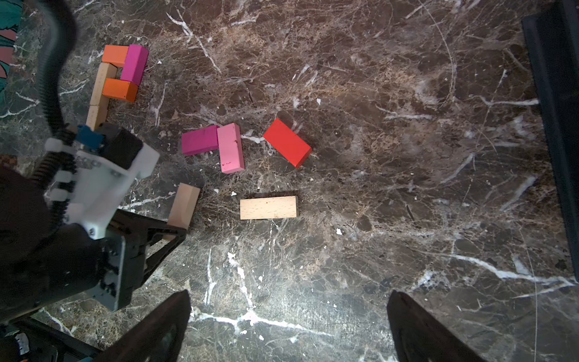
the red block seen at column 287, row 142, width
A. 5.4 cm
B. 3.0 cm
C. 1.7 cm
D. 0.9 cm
B
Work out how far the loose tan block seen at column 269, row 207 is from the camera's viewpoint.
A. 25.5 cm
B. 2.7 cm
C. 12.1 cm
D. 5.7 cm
A
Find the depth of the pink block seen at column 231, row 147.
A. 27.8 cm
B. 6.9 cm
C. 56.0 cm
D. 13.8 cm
A
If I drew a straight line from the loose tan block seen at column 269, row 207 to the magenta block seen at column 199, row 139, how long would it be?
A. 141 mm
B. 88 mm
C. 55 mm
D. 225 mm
A
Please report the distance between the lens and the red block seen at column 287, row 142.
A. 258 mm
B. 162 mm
A
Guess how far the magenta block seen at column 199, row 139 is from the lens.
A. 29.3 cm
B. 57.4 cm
A
